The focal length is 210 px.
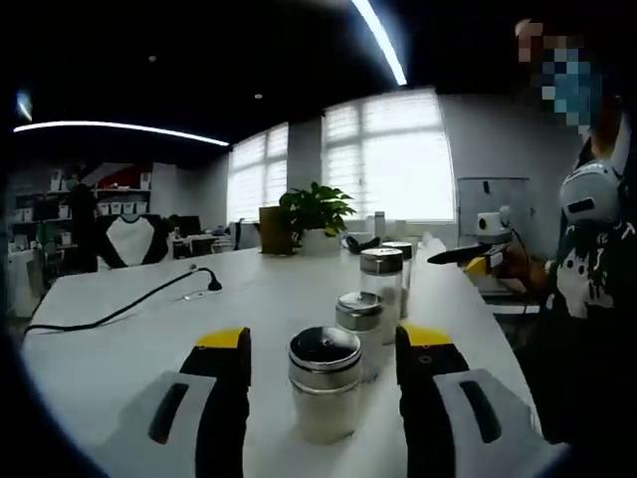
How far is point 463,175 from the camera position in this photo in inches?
75.64

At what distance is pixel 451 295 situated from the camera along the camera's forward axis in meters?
0.387

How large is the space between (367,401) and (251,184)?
4.091 m

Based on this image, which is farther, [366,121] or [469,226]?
[366,121]

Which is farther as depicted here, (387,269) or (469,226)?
(469,226)

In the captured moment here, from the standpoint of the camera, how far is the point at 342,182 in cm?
281.8

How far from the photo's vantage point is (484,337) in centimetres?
20.5

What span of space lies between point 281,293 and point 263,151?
3.749 meters

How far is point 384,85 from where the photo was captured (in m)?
2.293

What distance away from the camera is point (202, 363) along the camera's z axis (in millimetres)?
63

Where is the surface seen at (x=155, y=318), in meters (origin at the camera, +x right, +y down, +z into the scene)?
(-0.308, 0.148, 0.265)

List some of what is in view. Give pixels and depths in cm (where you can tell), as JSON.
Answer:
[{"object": "potted plant", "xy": [317, 211], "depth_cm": 102.7}, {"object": "short bottle", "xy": [359, 321], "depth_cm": 16.7}, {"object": "white table", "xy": [109, 344]}, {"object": "black cable", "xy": [122, 309]}]

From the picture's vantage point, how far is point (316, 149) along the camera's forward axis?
9.681 ft

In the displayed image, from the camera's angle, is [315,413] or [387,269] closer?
[315,413]

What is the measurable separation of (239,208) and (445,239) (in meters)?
3.685

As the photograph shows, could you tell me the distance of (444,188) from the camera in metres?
2.115

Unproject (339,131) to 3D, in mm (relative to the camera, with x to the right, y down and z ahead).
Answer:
(209, -1523, 2778)

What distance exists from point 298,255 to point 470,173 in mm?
2107
